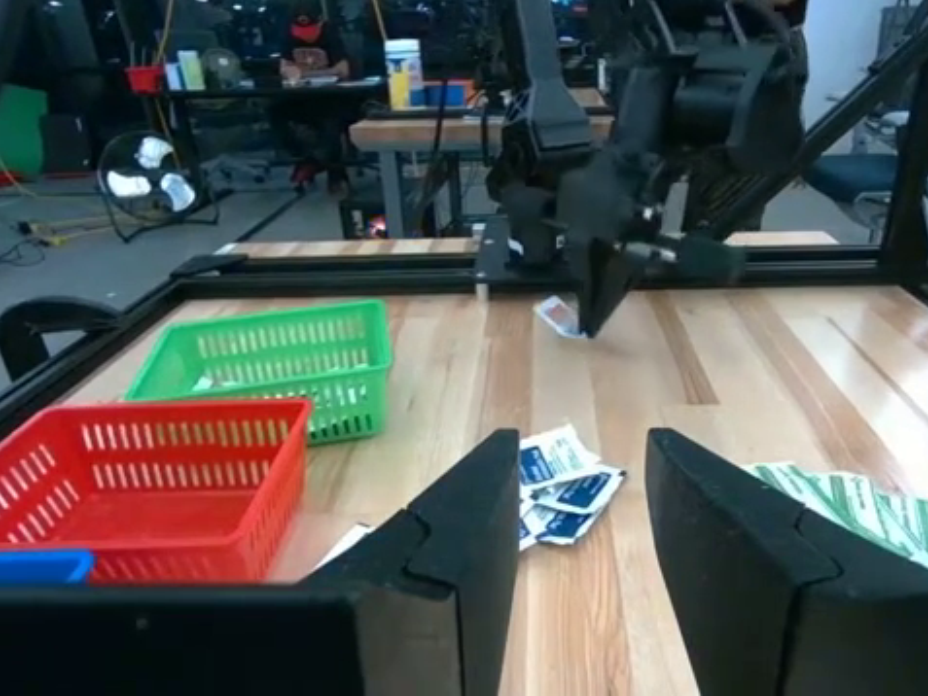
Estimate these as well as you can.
[request] Need the left-right offset of the green basket at (312, 352) wrt the fingertips. I need it in m. Number only. Count right as positive.
[reply] -0.177
[request] Compute the distance along the gripper's forward axis from the finger tips to the green basket at (312, 352). I need it in m. Number only.
[reply] 0.353
